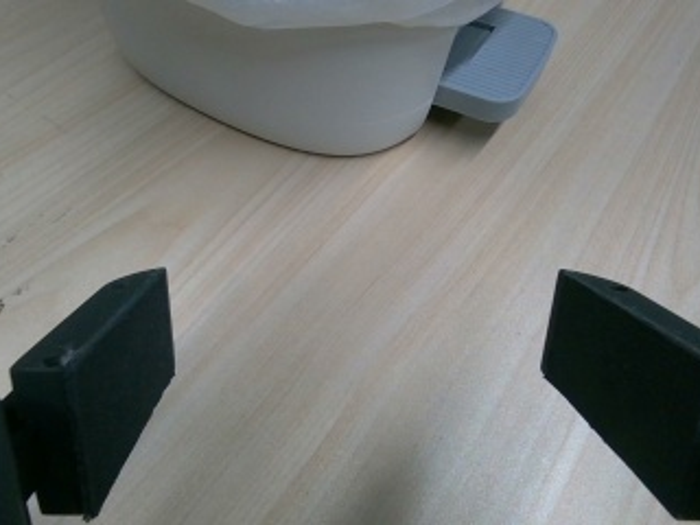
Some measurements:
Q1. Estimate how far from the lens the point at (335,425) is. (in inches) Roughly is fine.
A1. 6

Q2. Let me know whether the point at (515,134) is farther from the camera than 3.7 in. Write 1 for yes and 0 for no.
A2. 1

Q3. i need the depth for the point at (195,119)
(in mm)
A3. 214

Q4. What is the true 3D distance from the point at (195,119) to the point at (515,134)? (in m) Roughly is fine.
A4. 0.15

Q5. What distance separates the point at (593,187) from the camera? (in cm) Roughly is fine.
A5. 21

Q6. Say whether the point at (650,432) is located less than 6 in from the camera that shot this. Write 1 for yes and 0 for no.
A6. 1

